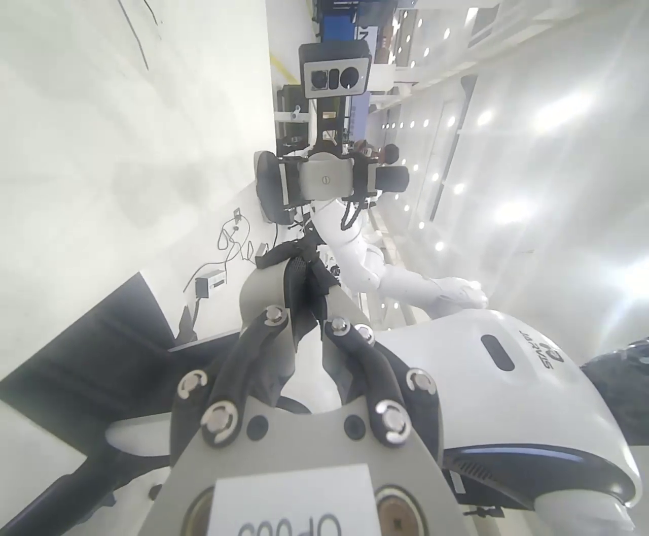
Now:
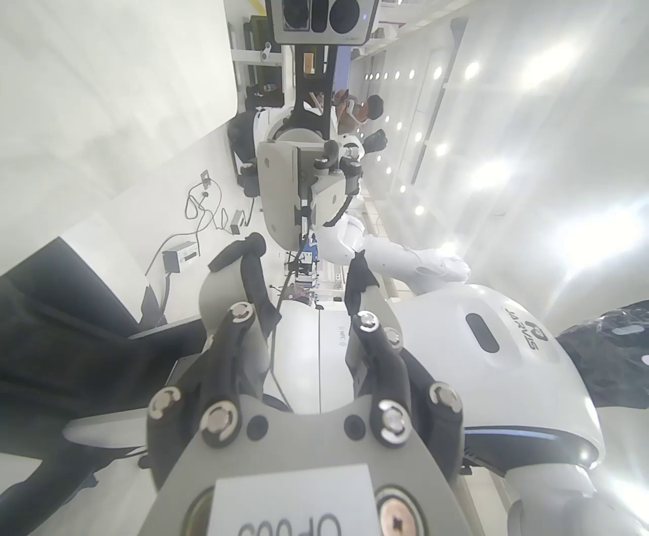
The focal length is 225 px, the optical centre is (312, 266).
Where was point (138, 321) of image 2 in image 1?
[175, 336]
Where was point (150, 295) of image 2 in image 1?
[187, 314]
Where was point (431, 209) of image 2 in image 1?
[453, 245]
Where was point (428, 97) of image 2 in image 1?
[442, 142]
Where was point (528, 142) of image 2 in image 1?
[549, 180]
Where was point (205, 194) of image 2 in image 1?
[235, 228]
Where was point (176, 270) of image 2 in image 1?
[205, 295]
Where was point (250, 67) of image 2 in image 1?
[281, 123]
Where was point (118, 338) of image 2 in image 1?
[158, 349]
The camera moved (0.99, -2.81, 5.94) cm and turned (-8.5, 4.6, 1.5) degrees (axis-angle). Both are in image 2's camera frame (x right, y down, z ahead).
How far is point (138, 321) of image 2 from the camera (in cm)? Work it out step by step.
Same point in image 1: (175, 336)
Lens distortion: small
Without the rotation = (175, 336) rotated by (8.5, -4.6, -1.5) degrees = (156, 307)
Parallax in x = 156 - 138 = 18 px
Pixels from centre = 156 - 312 = -156 px
Depth = (focal length · move right - pixels from centre · move ahead) / parallax = (225 · 0.99 - (-156) · 5.94) / 18 = (222.75 - (-926.64)) / 18 = 1149.39 / 18 = 63.9 cm
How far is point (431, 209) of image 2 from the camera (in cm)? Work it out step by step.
Same point in image 1: (453, 245)
Lens distortion: small
Without the rotation = (453, 245) rotated by (8.5, -4.6, -1.5) degrees = (431, 209)
Parallax in x = 431 - 431 = 0 px, too small to triangulate
Estimated depth ≈ 538.4 cm
